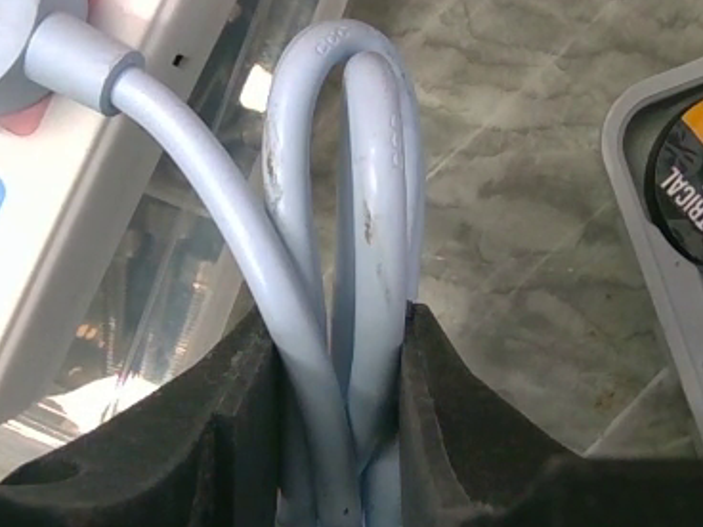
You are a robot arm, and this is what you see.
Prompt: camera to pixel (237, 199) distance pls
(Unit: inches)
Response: around 4.6 inches

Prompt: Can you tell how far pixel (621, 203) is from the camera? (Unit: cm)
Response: around 18.0 centimetres

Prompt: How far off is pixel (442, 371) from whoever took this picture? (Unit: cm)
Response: around 10.7 centimetres

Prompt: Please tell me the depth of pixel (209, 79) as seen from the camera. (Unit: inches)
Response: around 7.3 inches

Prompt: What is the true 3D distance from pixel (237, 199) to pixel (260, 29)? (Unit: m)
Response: around 0.079 metres

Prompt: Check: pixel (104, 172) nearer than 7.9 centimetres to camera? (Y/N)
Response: N

